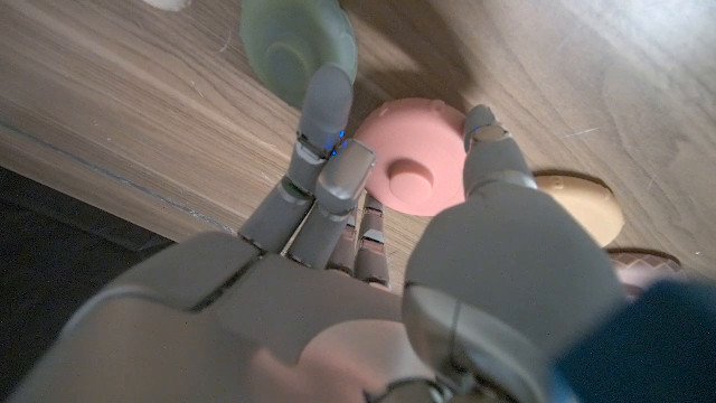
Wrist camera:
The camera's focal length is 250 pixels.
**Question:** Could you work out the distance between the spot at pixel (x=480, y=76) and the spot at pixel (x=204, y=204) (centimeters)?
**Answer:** The Euclidean distance from the spot at pixel (x=480, y=76) to the spot at pixel (x=204, y=204) measures 38.5 centimetres.

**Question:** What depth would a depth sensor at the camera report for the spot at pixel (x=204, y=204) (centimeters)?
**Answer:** The camera sees the spot at pixel (x=204, y=204) at a depth of 37.1 centimetres.

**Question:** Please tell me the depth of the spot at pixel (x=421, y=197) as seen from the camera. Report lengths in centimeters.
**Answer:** Measured from the camera, the spot at pixel (x=421, y=197) is 14.3 centimetres away.

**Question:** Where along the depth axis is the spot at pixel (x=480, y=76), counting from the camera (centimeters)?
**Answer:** Along the camera's viewing axis, the spot at pixel (x=480, y=76) is 13.3 centimetres out.

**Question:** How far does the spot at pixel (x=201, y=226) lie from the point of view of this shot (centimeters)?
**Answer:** In camera coordinates, the spot at pixel (x=201, y=226) has a depth of 44.8 centimetres.

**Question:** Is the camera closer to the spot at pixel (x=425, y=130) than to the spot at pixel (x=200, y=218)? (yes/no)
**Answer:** yes

